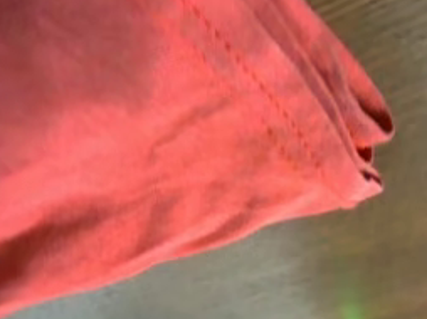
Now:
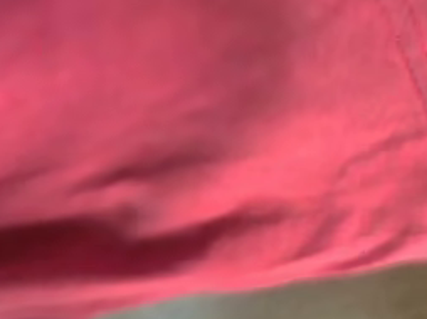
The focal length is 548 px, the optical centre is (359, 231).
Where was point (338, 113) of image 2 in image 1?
[112, 97]
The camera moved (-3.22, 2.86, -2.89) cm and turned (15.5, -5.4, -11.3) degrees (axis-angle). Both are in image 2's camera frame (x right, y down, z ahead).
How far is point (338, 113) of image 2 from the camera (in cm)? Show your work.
In image 1: (112, 97)
Lens distortion: small
Corrected for the turn = (112, 97) rotated by (-15.5, 5.4, 11.3) degrees = (194, 212)
Parallax in x = 194 - 338 = -144 px
Pixels from centre = 194 - 359 = -165 px
Depth = (focal length * move right - pixels from centre * move ahead) / parallax = (548 * (-3.22) - (-165) * (-2.89)) / (-144) = (-1764.56 - 476.85) / (-144) = -2241.41 / (-144) = 15.6 cm
